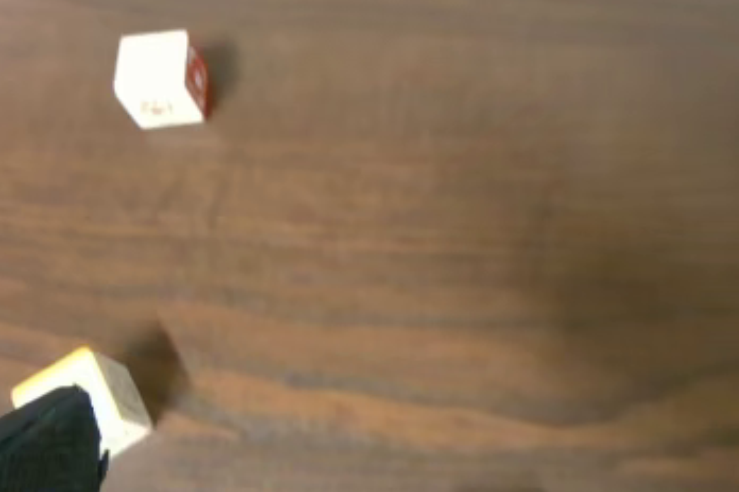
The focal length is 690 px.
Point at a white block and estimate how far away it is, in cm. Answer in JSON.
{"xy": [162, 71], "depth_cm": 29.8}
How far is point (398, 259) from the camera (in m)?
0.28
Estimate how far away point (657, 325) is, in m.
0.26
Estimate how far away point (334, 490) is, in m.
0.24
